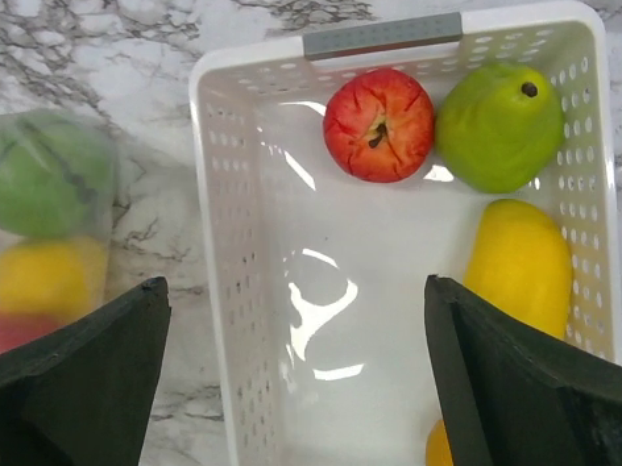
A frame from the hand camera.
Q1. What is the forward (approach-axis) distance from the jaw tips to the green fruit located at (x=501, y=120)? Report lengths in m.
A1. 0.119

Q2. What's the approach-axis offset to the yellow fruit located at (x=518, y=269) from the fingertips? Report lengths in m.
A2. 0.083

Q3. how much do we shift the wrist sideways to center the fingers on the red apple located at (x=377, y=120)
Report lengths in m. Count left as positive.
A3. -0.039

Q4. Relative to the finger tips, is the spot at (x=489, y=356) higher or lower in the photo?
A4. lower

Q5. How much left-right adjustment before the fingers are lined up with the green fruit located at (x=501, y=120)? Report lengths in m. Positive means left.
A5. -0.095

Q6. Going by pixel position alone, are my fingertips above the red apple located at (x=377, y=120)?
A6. no

